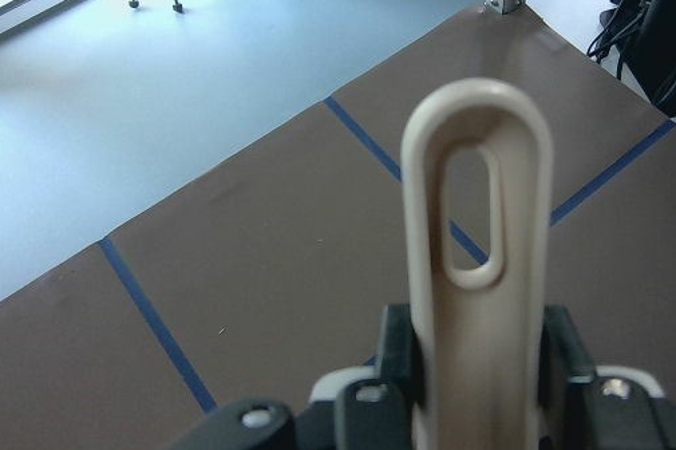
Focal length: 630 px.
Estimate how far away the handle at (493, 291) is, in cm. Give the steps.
Actual size ≈ 2.9 cm
Opposite edges: (411, 291), (542, 291)
Size in the image = 542 - 411 = 131 px
Distance from the camera = focal length * actual size / size in the image = 630 * 2.9 / 131 = 13.9 cm
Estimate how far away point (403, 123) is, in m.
0.60
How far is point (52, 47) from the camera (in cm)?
173.4
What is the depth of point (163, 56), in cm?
170.8
